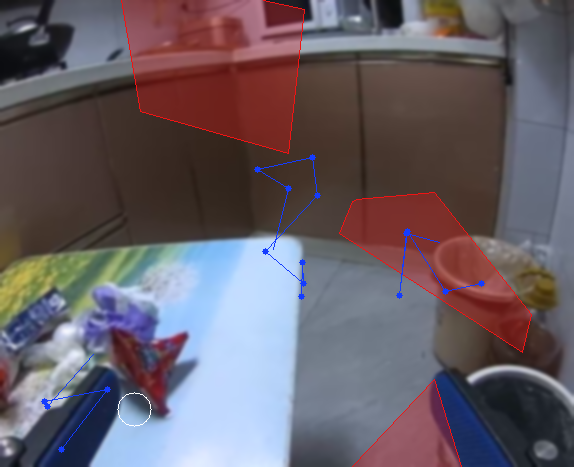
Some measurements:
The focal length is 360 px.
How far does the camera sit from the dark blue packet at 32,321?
approximately 33.4 cm

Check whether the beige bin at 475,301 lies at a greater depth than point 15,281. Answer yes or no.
yes

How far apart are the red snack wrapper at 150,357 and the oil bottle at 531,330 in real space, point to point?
approximately 71.2 cm

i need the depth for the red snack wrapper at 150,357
approximately 28.4 cm

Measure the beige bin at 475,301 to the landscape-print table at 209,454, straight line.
approximately 65.6 cm

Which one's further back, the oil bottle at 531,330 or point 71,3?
point 71,3

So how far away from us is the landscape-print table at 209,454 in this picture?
approximately 23.7 cm

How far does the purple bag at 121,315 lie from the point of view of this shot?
approximately 35.7 cm

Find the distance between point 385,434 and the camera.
approximately 69.6 cm

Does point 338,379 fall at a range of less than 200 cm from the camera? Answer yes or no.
yes

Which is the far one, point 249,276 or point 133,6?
point 133,6

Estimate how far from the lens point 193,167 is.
approximately 110.7 cm

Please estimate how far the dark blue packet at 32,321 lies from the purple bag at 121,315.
approximately 11.5 cm

